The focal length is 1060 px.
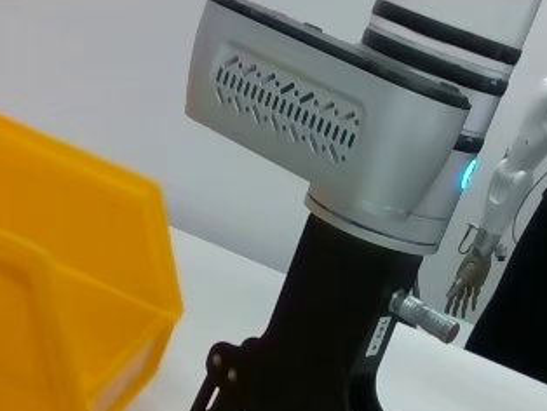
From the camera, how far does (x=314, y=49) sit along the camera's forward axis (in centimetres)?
35.8

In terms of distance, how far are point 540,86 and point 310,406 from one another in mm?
2103

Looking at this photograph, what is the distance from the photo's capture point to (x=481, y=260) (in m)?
2.49

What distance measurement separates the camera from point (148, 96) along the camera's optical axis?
85.4 cm

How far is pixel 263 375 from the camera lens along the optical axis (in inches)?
16.59

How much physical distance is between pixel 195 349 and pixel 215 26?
325 millimetres

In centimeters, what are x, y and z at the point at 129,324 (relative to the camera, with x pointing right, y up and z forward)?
(-7.4, -6.2, 54.4)

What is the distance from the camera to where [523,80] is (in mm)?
2500

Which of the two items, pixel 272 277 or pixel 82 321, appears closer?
pixel 82 321

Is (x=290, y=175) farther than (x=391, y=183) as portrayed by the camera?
Yes

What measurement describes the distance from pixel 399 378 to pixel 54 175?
1.012 ft

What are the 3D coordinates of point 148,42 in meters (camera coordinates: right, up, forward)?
(-0.097, 0.126, 0.842)

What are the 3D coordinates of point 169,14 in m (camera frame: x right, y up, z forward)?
(-0.080, 0.146, 0.835)

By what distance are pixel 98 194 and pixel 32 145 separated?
0.137 feet

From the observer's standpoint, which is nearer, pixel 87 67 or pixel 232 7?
pixel 232 7

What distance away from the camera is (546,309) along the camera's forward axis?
3.451ft

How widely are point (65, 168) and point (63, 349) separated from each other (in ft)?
0.49

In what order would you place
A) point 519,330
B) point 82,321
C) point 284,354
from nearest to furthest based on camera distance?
point 284,354 < point 82,321 < point 519,330

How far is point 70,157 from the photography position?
543mm

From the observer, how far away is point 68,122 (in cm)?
86.5

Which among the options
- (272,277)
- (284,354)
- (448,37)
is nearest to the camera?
(448,37)

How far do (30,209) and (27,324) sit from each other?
0.457ft

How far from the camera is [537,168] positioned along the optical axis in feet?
7.74
